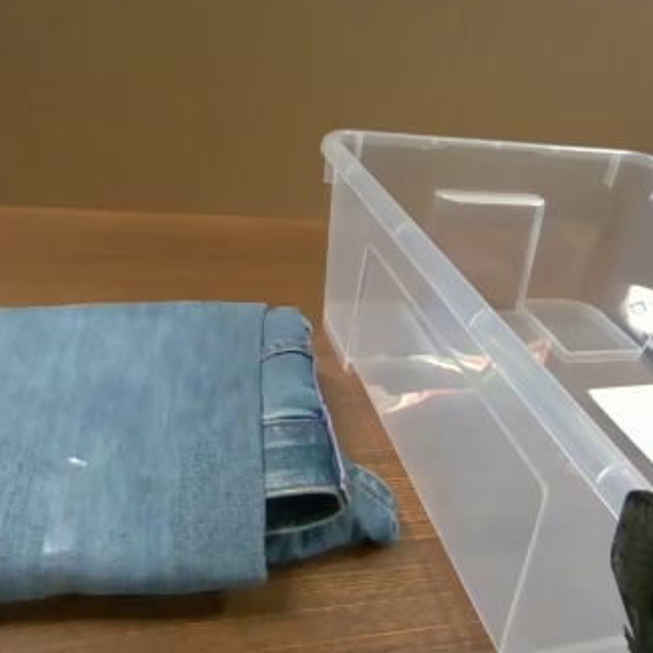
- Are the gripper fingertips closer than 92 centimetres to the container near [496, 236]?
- Yes
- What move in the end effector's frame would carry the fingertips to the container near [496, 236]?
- Right 14.4 centimetres; down 10.7 centimetres; forward 39.0 centimetres
